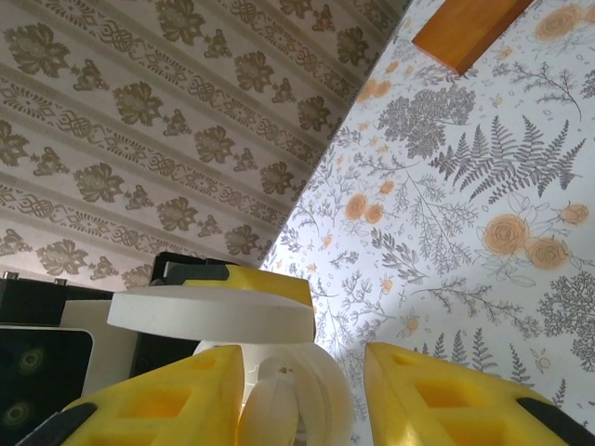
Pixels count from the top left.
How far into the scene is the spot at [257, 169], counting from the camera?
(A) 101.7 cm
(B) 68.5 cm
B
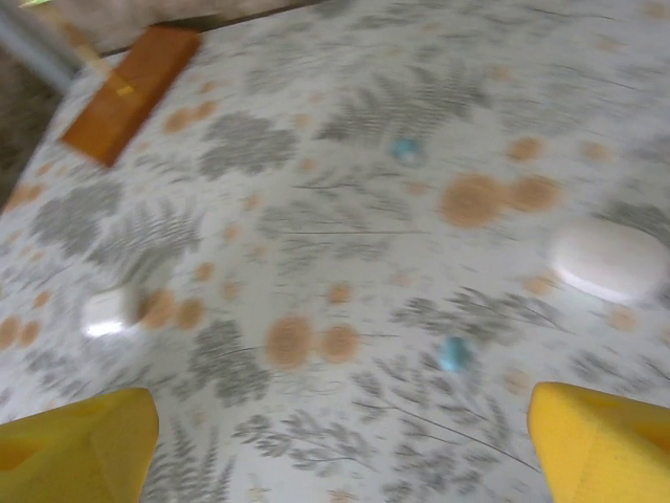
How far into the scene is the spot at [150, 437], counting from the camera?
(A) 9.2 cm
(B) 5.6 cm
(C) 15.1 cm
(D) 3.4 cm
A
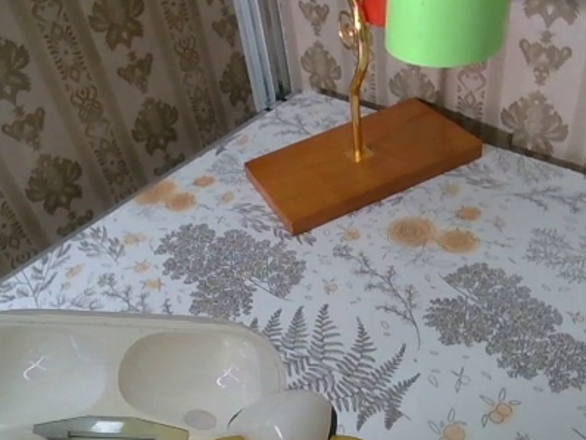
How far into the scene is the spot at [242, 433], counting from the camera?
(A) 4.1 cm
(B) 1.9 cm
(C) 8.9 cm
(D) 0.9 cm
C
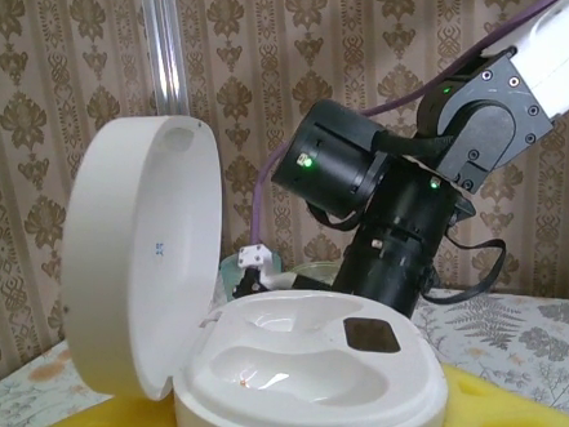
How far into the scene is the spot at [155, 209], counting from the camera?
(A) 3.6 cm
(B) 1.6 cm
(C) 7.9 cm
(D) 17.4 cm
C
